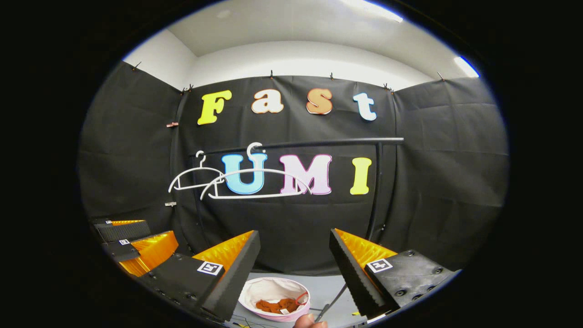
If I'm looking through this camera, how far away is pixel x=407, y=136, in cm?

88 centimetres

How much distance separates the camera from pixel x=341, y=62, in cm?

115 centimetres

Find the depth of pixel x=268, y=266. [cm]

97 centimetres

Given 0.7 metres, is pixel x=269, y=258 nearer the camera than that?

nope

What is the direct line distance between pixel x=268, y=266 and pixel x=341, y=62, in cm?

243 centimetres

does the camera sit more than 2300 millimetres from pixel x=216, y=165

nope

